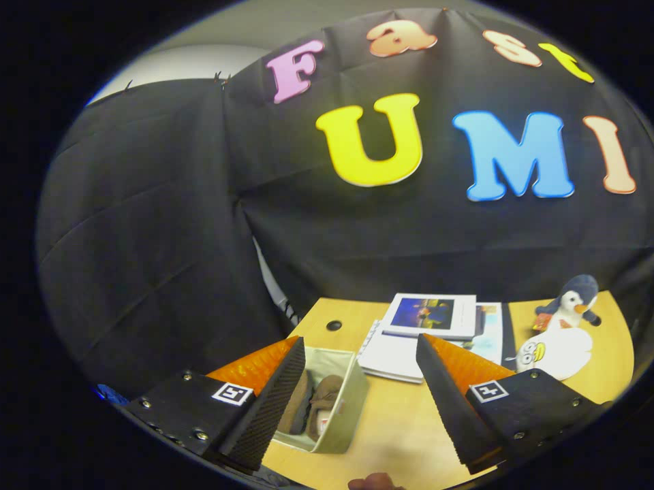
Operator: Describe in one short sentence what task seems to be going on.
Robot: An open gripper seems to be getting ready to pick up or sort items on a table.
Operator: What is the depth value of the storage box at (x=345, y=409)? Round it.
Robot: 28 cm.
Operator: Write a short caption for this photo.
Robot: Open gripper over a tabletop, colorful letters behind
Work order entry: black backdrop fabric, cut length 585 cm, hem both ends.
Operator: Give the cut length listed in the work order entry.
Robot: 585 cm
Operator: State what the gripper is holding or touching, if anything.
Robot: Nothing; its jaws are open and empty
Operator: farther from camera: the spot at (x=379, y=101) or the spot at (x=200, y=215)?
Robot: The spot at (x=200, y=215).
